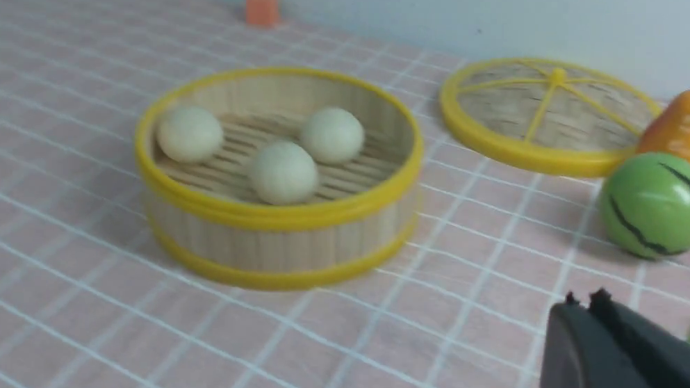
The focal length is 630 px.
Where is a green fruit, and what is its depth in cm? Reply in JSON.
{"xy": [655, 197], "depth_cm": 44.1}
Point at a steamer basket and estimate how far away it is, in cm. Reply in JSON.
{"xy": [257, 245], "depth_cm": 42.6}
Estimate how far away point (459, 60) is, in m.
0.786
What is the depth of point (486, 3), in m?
0.748
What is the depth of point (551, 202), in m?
0.545
